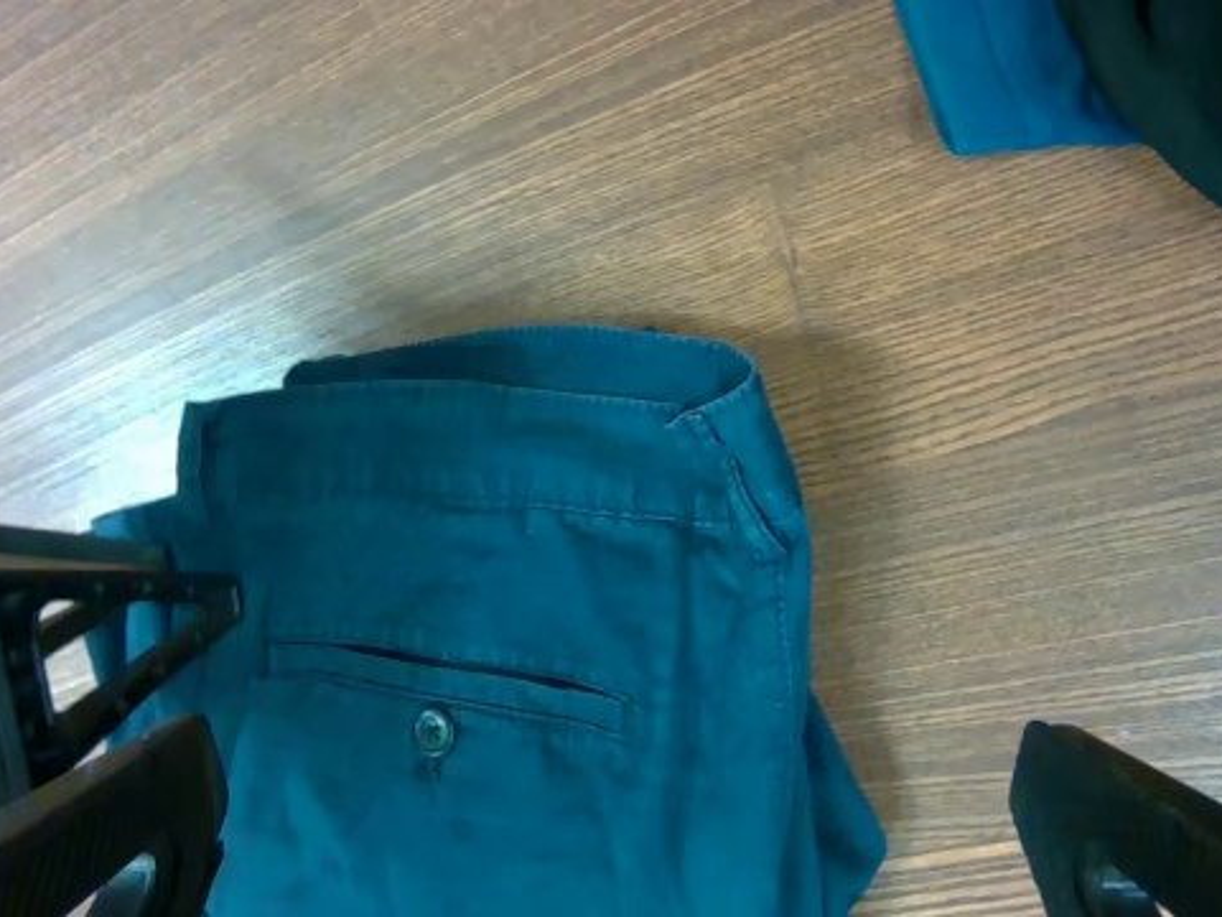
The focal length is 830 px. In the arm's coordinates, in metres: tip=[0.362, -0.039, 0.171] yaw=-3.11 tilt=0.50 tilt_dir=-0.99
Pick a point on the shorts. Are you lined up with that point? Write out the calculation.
Shorts: at (518, 612)
Going straight down, the gripper lands at: (782, 575)
Offset right in the picture ≈ -0.081 m
Offset up in the picture ≈ -0.014 m
Picture right, in the arm's axes = (cos(yaw), sin(yaw)) = (cos(-3.11), sin(-3.11)) = (-1.000, -0.032)
Picture up, in the arm's axes = (-sin(yaw), cos(yaw)) = (0.032, -1.000)
Move = offset right × picture right + offset up × picture up = -0.081 × (-1.000, -0.032) + (-0.014) × (0.032, -1.000) = (0.081, 0.017) m
Target = tip + move = (0.362, -0.039) + (0.081, 0.017) = (0.443, -0.022) m
Distance to move = √(0.081² + 0.017²) = 0.083 m
Lined up (within 0.02 m)? 0.083 ≥ 0.02, so no
